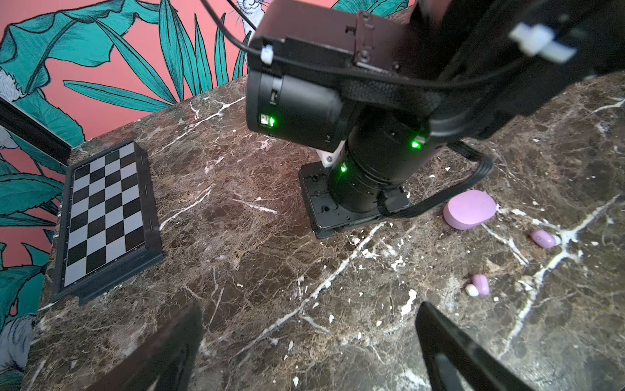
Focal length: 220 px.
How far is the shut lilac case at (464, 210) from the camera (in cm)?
27.1
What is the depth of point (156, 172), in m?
0.429
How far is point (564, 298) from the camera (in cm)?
24.3
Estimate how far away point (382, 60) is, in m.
0.106
